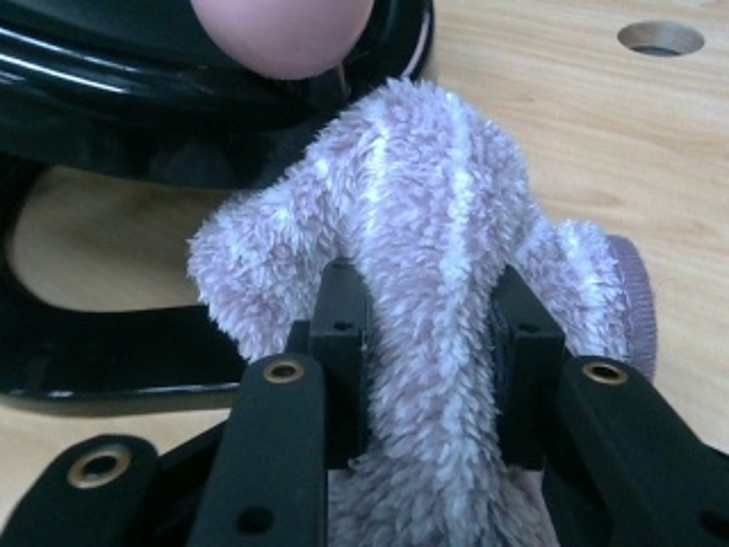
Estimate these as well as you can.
Q: Figure out whether pixel [295, 297] or pixel [477, 495] is nearer the camera.
A: pixel [477, 495]
Q: please estimate depth for the fluffy lilac striped cloth at [431, 249]
A: 9.1 cm
Q: So how far is the fluffy lilac striped cloth at [431, 249] from pixel [99, 441]?
A: 6.0 cm
Q: Can you see whether pixel [99, 441] or pixel [153, 131] is farther from the camera?
A: pixel [153, 131]
